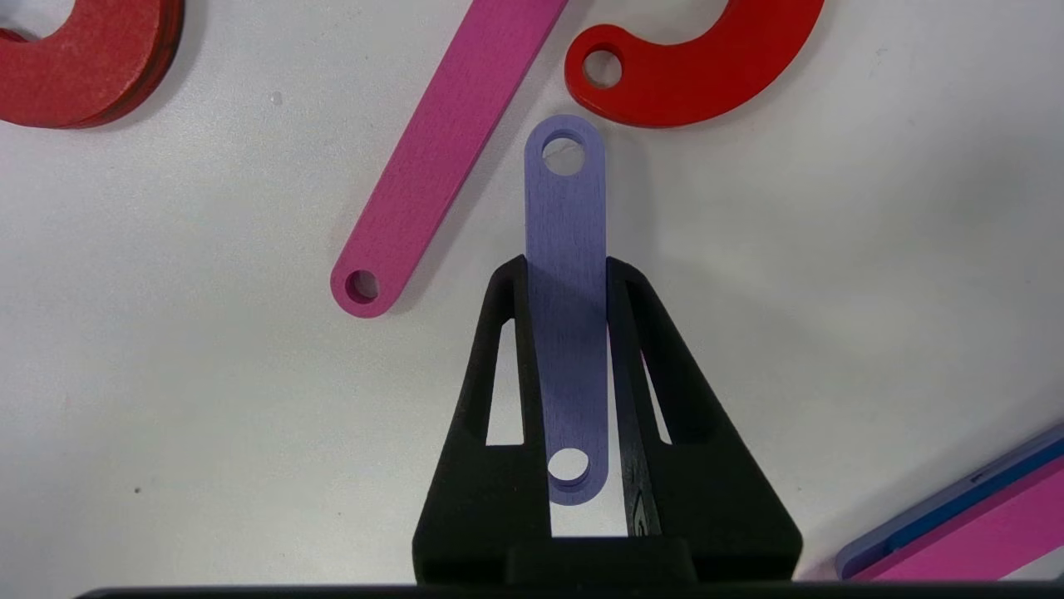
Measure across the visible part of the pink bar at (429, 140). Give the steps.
Real span ≈ 1.9 cm
Edges: (406, 127), (473, 165)
Span in the image = √((473 - 406)² + (165 - 127)²) = 77 px
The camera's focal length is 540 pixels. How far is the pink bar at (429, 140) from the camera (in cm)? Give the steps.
Distance from the camera = focal length × real span / span in the image = 540 × 1.9 / 77 = 13.3 cm
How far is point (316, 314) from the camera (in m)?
0.148
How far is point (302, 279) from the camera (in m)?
0.146
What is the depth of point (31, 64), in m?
0.130
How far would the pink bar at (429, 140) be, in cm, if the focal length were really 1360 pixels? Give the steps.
Distance from the camera = focal length × real span / span in the image = 1360 × 1.9 / 77 = 33.6 cm
